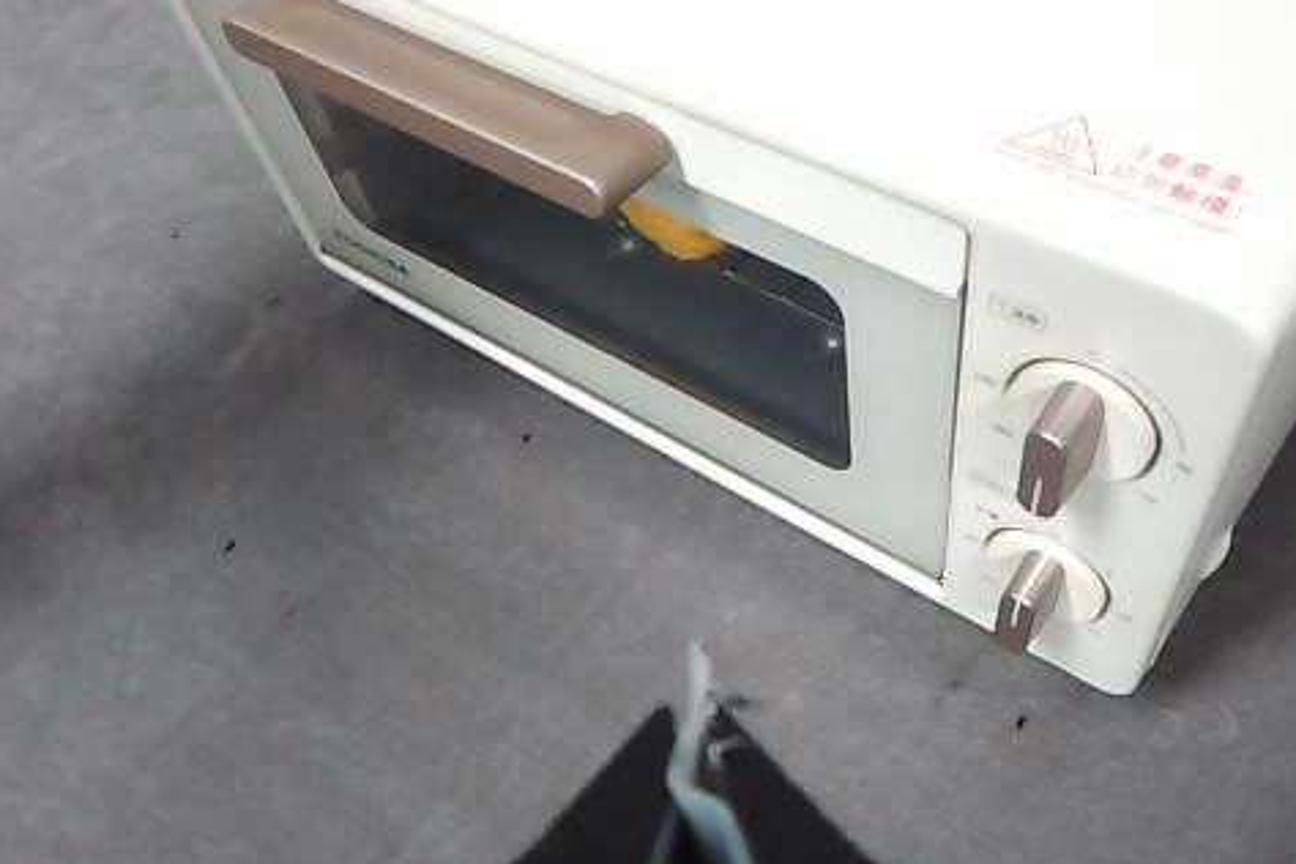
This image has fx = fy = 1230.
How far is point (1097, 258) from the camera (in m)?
0.242
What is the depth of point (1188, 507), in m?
0.281
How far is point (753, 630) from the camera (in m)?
0.431
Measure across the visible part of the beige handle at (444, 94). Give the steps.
True size ≈ 2.4 cm
Edges: (425, 140), (460, 56)
Apparent size = √((460 - 425)² + (140 - 56)²) = 91 px
